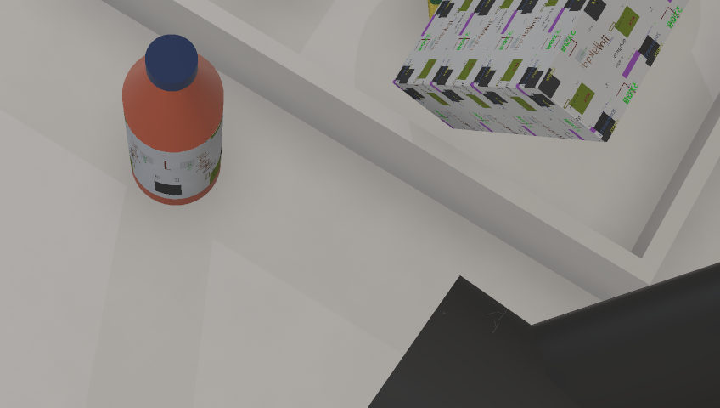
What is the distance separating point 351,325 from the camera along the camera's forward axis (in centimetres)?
101.7

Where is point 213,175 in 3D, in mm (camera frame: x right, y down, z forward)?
(-98, -19, 1010)

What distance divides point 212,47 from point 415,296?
219mm

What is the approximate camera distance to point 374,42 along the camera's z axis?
1.07 metres

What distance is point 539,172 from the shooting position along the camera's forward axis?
1.06 meters

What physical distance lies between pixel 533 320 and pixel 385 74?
203 mm

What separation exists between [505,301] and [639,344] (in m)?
0.36

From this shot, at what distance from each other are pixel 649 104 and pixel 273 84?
27.3 centimetres

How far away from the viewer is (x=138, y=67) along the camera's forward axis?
0.90m

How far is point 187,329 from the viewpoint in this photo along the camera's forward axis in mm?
1005

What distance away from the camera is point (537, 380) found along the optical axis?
0.67 m

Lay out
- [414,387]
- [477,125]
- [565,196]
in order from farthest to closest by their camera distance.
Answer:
[565,196], [477,125], [414,387]

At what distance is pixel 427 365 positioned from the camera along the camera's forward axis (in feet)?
2.18

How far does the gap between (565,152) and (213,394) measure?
300 millimetres

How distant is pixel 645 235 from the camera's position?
102.3 cm

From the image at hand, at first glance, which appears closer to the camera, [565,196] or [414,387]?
[414,387]

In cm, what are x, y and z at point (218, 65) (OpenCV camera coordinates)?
(-9.9, -9.7, 105.0)

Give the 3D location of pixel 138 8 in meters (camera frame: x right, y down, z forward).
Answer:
(-0.153, -0.135, 1.038)

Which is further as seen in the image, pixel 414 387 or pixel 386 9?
pixel 386 9

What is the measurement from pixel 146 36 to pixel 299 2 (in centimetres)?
11.2

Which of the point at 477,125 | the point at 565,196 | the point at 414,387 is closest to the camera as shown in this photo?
the point at 414,387

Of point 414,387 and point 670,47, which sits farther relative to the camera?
point 670,47

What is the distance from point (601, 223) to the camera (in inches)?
41.47
